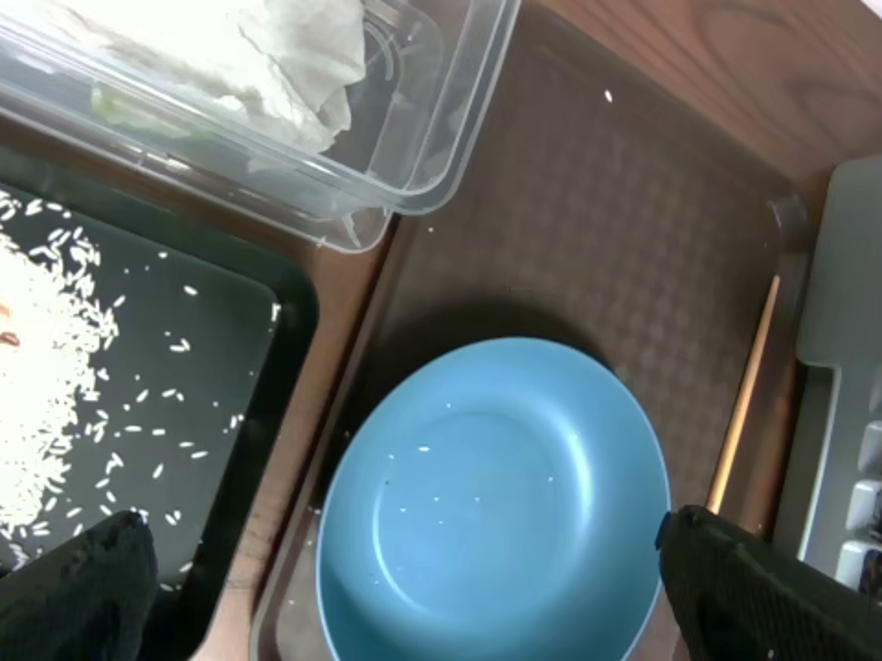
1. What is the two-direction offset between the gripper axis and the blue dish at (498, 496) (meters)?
Right 0.054 m, then down 0.161 m
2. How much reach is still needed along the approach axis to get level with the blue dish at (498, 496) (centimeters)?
19.3 cm
